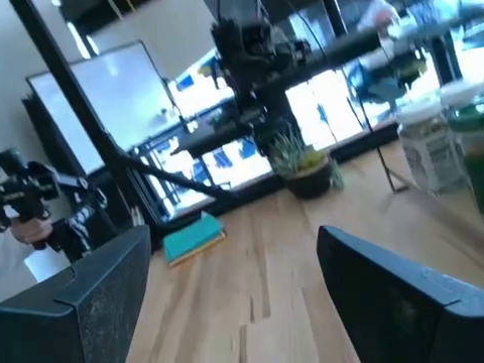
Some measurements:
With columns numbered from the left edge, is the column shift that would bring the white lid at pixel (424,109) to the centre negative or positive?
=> negative
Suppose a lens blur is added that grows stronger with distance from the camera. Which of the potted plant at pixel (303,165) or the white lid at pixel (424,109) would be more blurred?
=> the potted plant
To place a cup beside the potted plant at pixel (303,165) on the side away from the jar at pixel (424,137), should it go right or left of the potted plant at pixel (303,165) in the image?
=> left
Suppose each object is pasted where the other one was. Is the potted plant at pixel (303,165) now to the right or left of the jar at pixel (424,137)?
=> right
